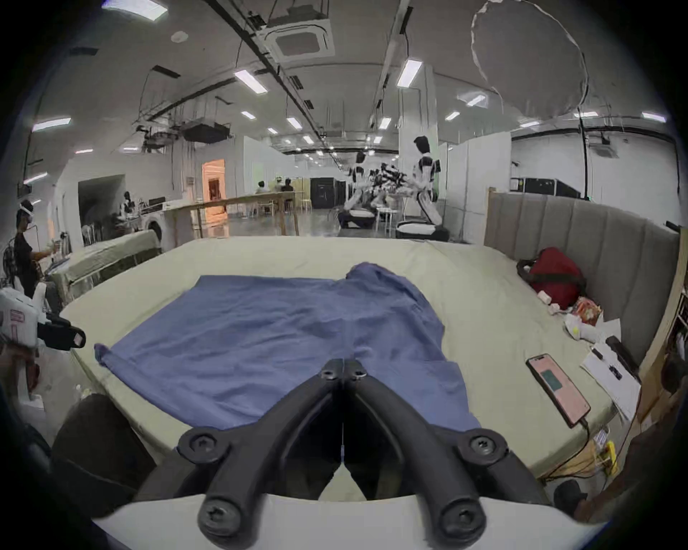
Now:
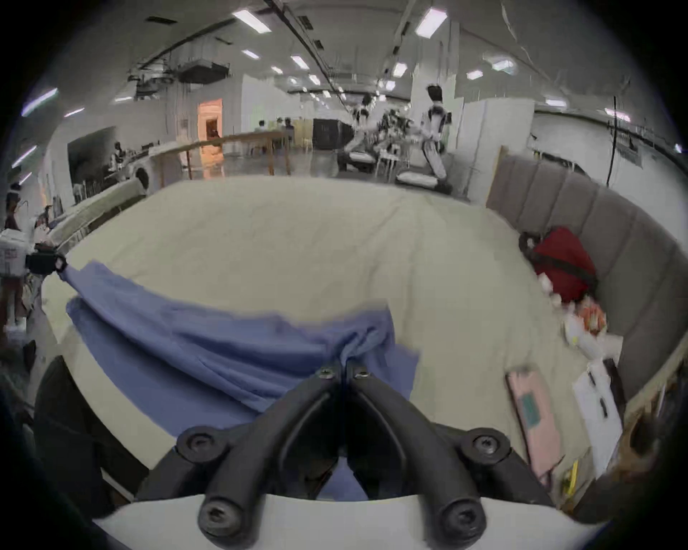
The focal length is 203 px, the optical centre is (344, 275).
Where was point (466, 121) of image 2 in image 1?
[452, 165]
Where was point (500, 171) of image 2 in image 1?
[491, 210]
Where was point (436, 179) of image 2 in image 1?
[433, 226]
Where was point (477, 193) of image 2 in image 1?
[473, 233]
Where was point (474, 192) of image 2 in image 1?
[470, 232]
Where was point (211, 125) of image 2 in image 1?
[214, 184]
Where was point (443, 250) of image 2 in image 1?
[458, 287]
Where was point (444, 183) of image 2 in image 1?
[441, 229]
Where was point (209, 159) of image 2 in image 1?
[213, 219]
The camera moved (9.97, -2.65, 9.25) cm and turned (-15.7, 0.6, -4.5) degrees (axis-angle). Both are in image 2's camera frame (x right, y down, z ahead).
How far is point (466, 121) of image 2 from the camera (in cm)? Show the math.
In image 1: (452, 165)
Lens distortion: too large to triangulate
Depth ≈ 238.1 cm
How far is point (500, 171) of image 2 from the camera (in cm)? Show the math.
In image 1: (491, 210)
Lens distortion: too large to triangulate
Depth ≈ 73.8 cm
